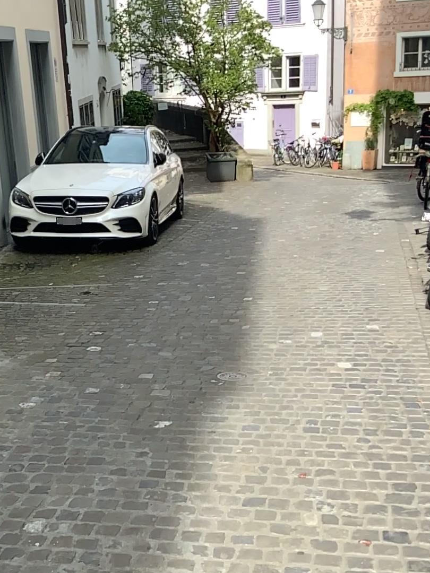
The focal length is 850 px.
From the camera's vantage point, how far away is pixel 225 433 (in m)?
4.09

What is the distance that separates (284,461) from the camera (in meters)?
3.75

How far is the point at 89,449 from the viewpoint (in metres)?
3.89

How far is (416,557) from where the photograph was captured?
116 inches

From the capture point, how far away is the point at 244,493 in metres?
3.43

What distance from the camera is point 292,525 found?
3.17m

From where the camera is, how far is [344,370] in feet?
16.5

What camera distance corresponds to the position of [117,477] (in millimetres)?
3583
